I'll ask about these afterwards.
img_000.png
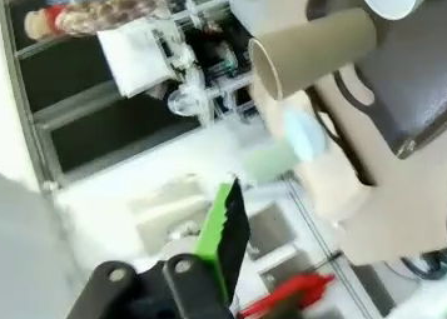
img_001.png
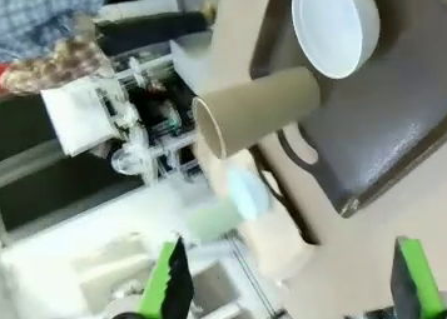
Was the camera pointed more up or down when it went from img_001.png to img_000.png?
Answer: down
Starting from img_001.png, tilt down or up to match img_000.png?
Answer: down
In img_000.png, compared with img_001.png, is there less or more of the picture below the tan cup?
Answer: more
